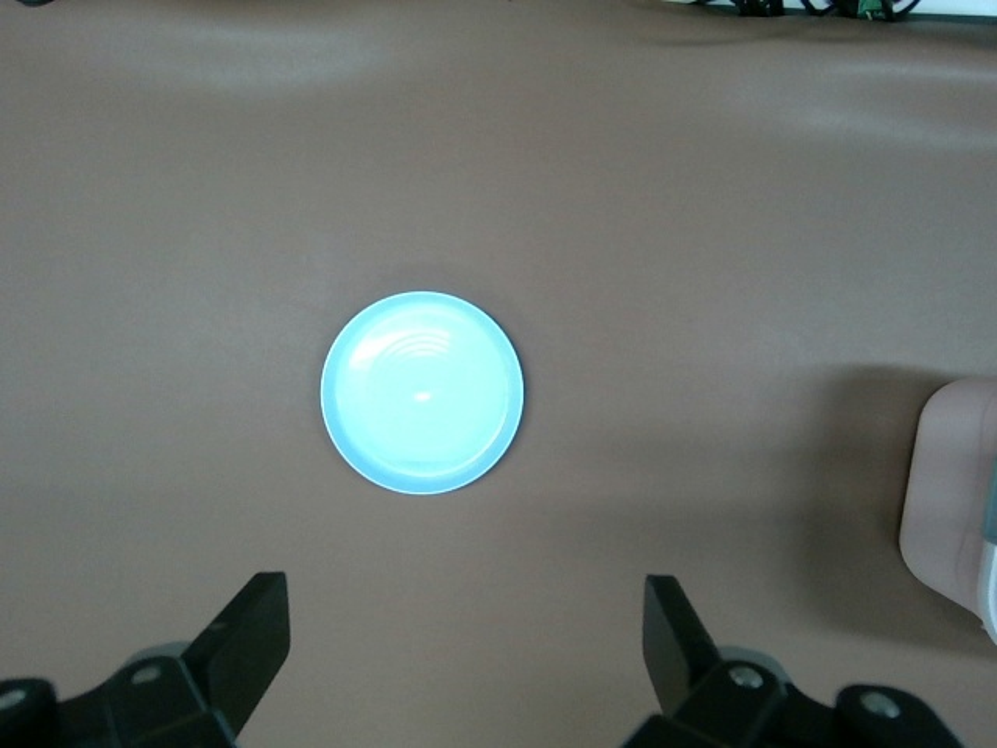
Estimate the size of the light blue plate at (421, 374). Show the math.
Physical size: about 18.5 cm
Opposite edges: (422, 292), (422, 493)
Size in the image = 493 - 292 = 201 px
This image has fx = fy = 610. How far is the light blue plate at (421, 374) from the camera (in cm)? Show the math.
Depth = focal length * physical size / size in the image = 610 * 18.5 / 201 = 56.1 cm
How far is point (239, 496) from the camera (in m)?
0.572
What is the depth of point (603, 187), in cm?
56.9
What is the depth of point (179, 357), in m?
0.572
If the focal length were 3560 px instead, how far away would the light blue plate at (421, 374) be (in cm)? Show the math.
Depth = focal length * physical size / size in the image = 3560 * 18.5 / 201 = 327.7 cm
